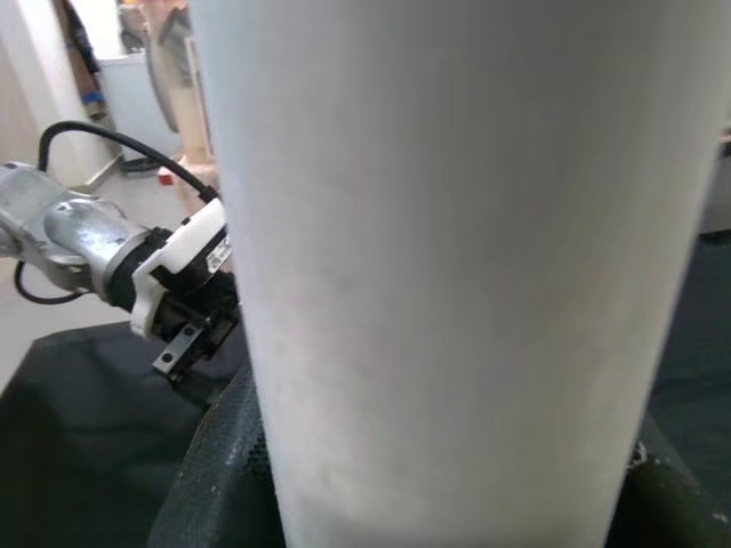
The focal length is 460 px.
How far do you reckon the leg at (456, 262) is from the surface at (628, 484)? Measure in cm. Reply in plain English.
The distance is about 5 cm.
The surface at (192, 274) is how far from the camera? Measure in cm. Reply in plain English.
The depth is 25 cm.
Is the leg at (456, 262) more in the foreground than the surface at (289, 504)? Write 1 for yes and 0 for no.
1
